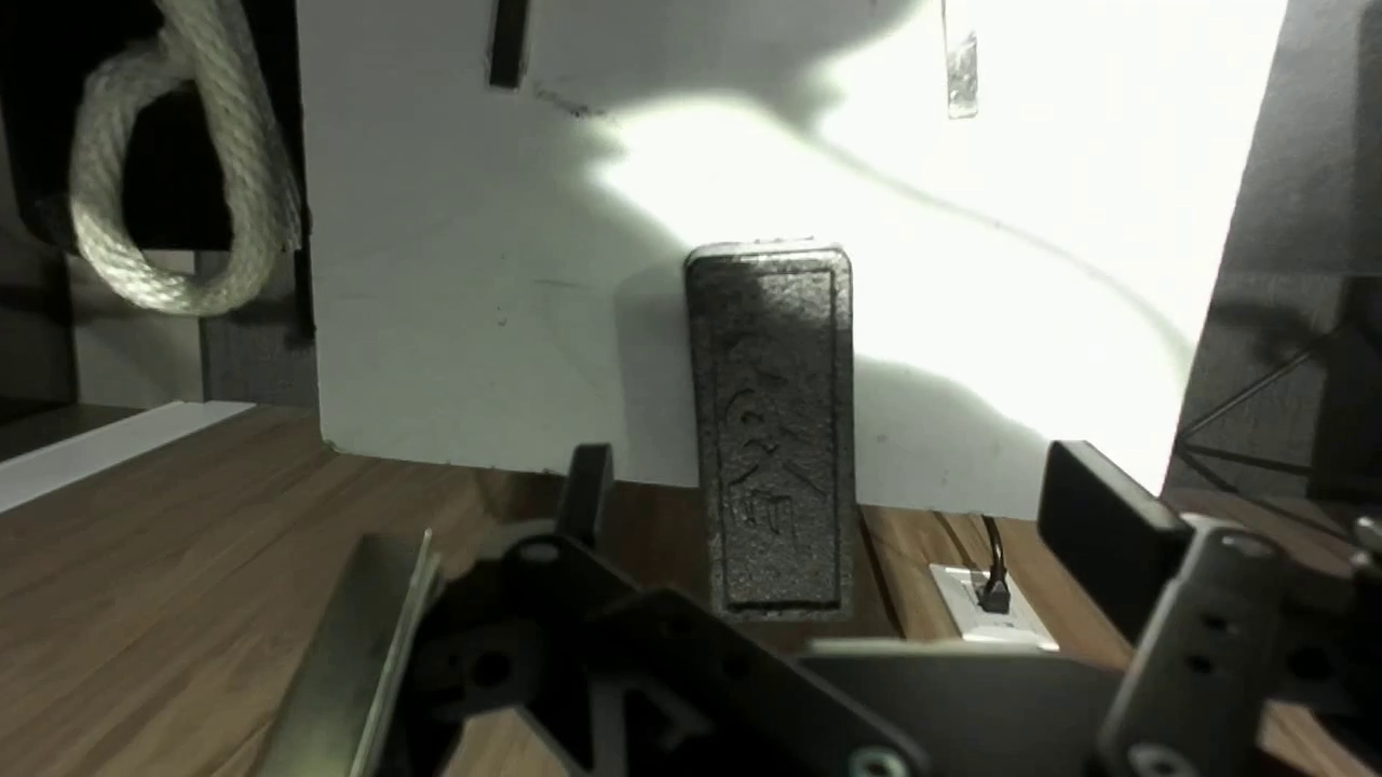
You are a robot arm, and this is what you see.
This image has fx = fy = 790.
**If a photographer sorted just the plugged-in outlet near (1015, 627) and the white platform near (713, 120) into near and far layers, would the plugged-in outlet go in the foreground or the background?
A) the foreground
B) the background**
B) the background

**If a robot told to pick up whichever of the plugged-in outlet or the dark grey oblong block near (770, 292) is on the right grabbed the wrong one, which did it grab?
A) the plugged-in outlet
B) the dark grey oblong block**
B) the dark grey oblong block

**Which side edge of the image, right or left, would the plugged-in outlet reach if pushed sideways along the longest route out?
A) left
B) right**
A) left

**With two side-by-side cameras at this spot, which would have the smaller pixel offset between views: the dark grey oblong block near (770, 292) or the plugged-in outlet?
A) the plugged-in outlet
B) the dark grey oblong block**
A) the plugged-in outlet

